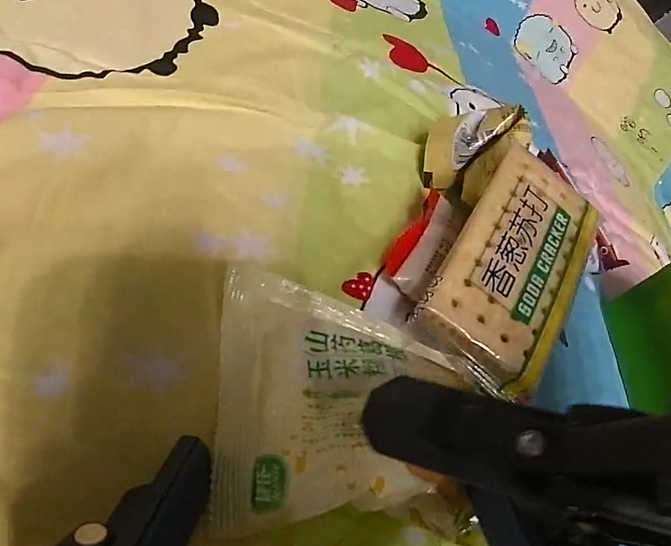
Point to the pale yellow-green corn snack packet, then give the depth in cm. x=300, y=408, 12 centimetres
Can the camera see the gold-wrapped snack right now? Yes
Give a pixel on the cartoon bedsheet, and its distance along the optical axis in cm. x=50, y=305, 11 centimetres
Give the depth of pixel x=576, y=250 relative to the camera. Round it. 17 centimetres
